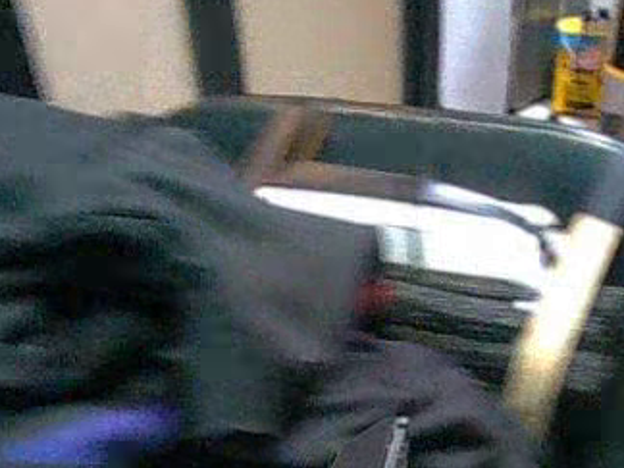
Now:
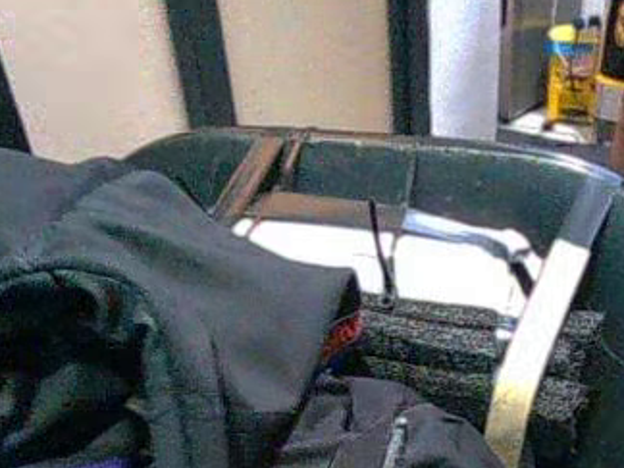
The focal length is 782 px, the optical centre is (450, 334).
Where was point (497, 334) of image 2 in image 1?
[519, 306]
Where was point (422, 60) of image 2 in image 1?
[435, 45]
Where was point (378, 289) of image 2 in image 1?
[400, 259]
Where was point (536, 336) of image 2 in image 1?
[560, 309]
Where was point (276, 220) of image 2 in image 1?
[299, 187]
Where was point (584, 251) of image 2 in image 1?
[612, 228]
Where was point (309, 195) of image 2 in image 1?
[333, 164]
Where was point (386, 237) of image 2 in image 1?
[410, 208]
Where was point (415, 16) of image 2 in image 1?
[429, 0]
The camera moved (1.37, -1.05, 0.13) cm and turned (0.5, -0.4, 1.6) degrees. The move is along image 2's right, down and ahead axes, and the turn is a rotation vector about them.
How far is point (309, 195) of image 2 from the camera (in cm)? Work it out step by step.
In image 1: (333, 164)
Lens distortion: small
With the camera's turn undone = (333, 164) rotated by (-0.5, 0.4, -1.6) degrees = (334, 175)
Disparity in x = 334 − 309 = 25 px
Pixels from centre = 334 − 450 = -116 px
Depth = (focal length × move right − pixels from centre × move ahead) / disparity = (782 × 1.37 − (-116) × 0.13) / 25 = (1071.34 − (-15.08)) / 25 = 1086.42 / 25 = 43.5 cm
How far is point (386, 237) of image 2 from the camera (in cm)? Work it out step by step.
In image 1: (410, 208)
Lens distortion: small
With the camera's turn undone = (410, 208) rotated by (-0.5, 0.4, -1.6) degrees = (412, 216)
Disparity in x = 412 − 386 = 26 px
Pixels from centre = 412 − 450 = -38 px
Depth = (focal length × move right − pixels from centre × move ahead) / disparity = (782 × 1.37 − (-38) × 0.13) / 26 = (1071.34 − (-4.94)) / 26 = 1076.28 / 26 = 41.4 cm
